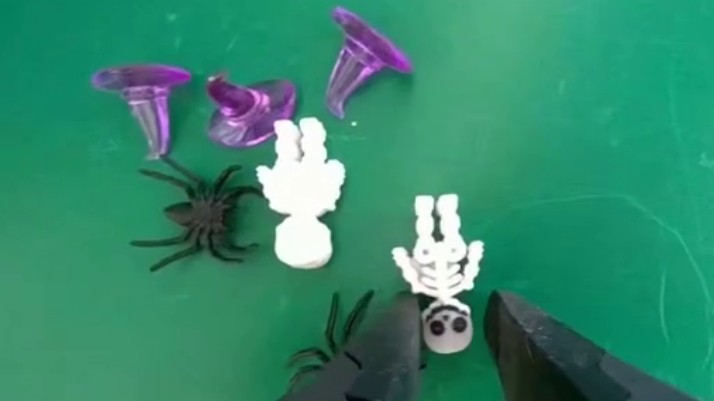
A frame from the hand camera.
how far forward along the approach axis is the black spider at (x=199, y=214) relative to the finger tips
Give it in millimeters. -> roughly 13 mm
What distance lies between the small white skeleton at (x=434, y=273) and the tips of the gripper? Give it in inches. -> roughly 0.6 in
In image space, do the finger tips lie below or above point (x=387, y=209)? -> below
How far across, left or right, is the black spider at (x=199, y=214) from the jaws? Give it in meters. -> 0.066 m left
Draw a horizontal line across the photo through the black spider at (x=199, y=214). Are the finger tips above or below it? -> below
